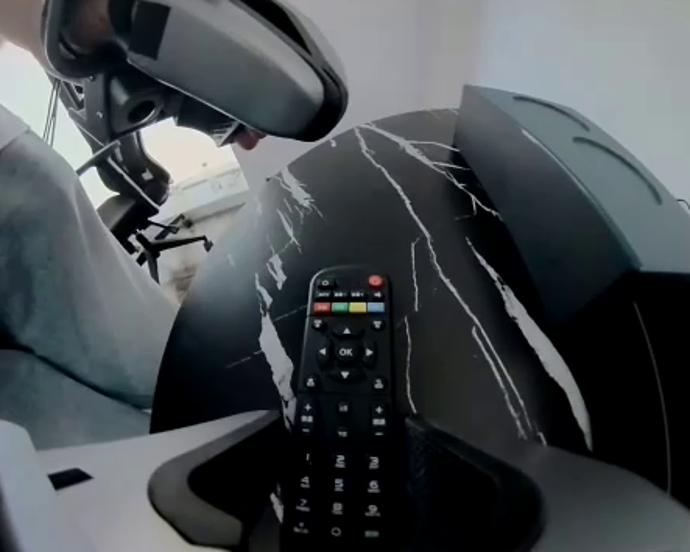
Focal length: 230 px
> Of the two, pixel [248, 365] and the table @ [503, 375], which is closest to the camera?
The table @ [503, 375].
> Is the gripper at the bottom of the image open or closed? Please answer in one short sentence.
The gripper is open.
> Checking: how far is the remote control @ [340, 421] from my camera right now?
~3.8 in.
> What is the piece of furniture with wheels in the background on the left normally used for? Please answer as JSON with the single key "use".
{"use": "sitting"}
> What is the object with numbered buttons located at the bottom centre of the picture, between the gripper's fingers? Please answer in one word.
Remote
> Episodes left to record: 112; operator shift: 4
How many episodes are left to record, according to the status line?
112 episodes
